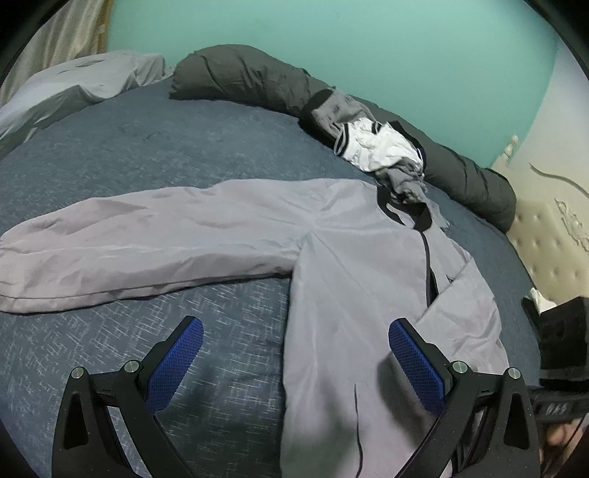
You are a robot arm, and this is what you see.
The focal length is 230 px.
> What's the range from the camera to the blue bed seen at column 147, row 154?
roughly 0.337 m
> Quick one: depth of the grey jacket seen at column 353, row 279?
roughly 0.290 m
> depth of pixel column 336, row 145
roughly 0.622 m
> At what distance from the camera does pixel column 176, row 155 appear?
roughly 0.363 m
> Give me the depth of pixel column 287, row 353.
roughly 0.195 m
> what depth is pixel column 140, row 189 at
roughly 0.275 m
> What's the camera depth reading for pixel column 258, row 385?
roughly 0.183 m
